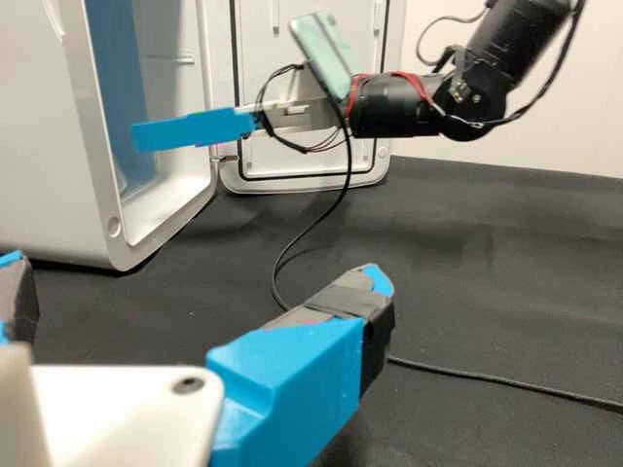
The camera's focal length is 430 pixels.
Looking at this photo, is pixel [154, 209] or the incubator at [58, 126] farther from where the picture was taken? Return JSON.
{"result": "pixel [154, 209]"}
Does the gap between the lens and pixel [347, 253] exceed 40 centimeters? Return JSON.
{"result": true}
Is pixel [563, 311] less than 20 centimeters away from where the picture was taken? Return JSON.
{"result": false}
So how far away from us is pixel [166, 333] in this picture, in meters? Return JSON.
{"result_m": 0.351}
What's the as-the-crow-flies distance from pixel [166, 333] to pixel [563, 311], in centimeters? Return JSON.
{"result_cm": 34.3}
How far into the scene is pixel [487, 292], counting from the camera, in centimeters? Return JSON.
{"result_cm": 41.8}
